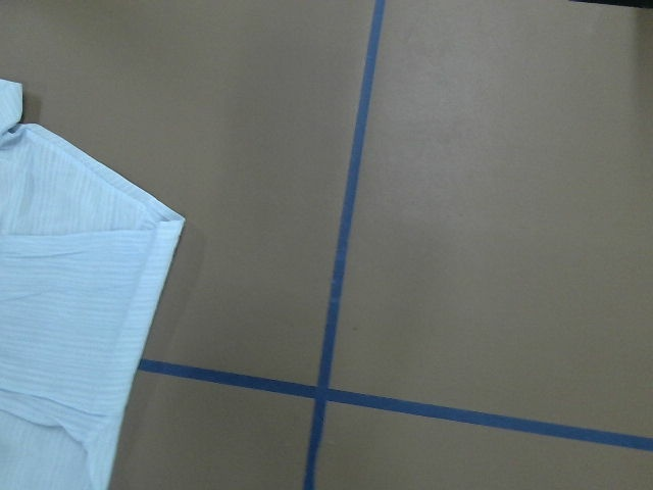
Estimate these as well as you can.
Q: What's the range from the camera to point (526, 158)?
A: 0.431 m
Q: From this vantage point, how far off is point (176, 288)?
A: 0.420 m
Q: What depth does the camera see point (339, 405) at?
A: 0.392 m
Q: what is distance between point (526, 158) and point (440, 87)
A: 0.105 m
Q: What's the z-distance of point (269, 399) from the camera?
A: 0.396 m
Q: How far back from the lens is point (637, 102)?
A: 0.438 m
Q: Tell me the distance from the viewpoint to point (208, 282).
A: 0.420 m
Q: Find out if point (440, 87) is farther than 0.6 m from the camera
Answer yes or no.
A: no
